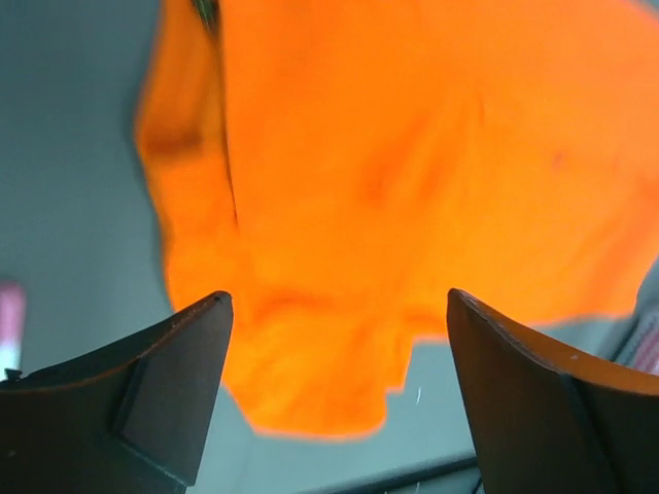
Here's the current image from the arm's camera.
Question: Give the depth of the orange cloth at (391, 185) relative to the camera. Give it in millimetres.
Answer: approx. 277 millimeters

Question: Give the depth of the spot at pixel (148, 329) relative to the camera. Give it in millimetres.
Answer: approx. 103 millimeters

Question: Give the depth of the spot at pixel (264, 331) relative to the camera. Give it in millimetres.
Answer: approx. 282 millimeters

